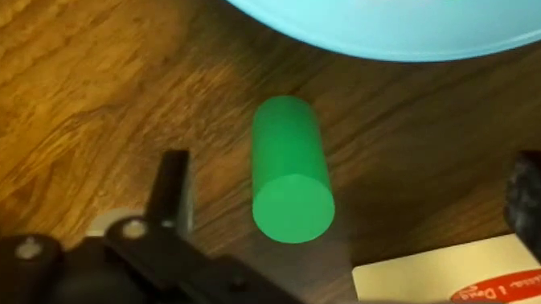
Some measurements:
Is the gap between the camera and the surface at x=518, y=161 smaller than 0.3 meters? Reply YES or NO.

YES

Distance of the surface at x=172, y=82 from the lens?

Around 0.239 meters.

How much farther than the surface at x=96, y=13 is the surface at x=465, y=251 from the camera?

It's 0.067 meters farther away.

